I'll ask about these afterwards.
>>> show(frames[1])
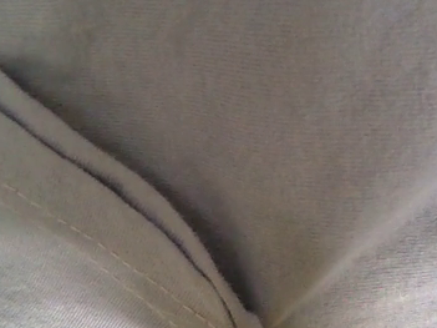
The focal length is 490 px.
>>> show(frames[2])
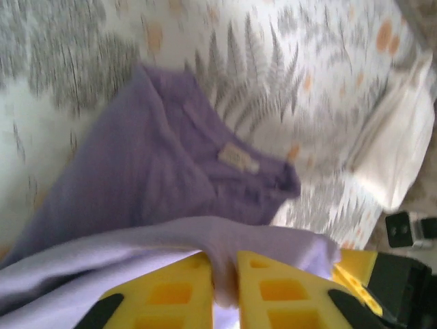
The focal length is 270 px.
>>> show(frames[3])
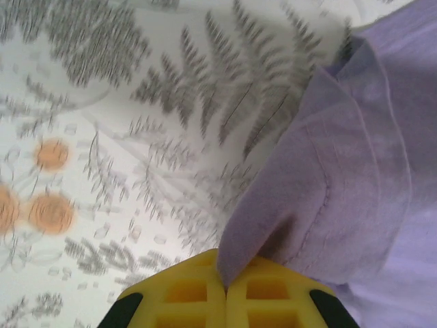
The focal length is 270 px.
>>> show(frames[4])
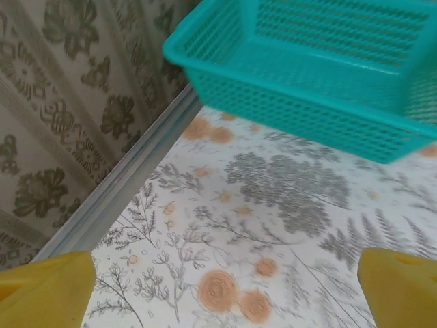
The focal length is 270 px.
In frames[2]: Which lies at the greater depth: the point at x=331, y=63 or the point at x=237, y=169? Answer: My answer is the point at x=331, y=63.
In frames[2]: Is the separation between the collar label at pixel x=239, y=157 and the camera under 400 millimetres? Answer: Yes.
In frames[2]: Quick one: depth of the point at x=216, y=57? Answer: Roughly 215 millimetres from the viewpoint.
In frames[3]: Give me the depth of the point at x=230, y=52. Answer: It's roughly 168 millimetres from the lens.
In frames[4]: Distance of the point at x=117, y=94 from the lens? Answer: Approximately 365 millimetres.
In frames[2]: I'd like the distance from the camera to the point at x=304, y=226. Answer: 416 millimetres, roughly.
